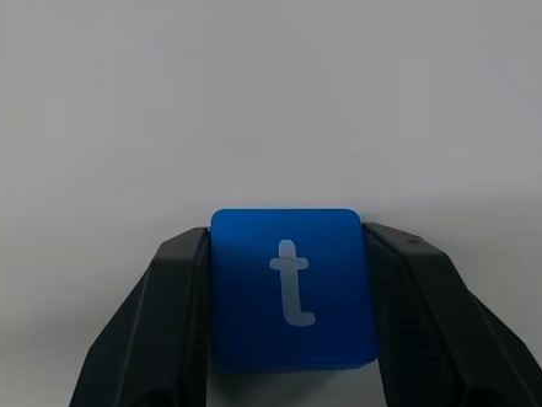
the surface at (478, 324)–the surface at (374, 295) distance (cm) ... 2.5
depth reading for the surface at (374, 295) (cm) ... 9.0
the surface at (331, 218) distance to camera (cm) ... 9.7
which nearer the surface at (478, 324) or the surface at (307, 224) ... surface at (478, 324)
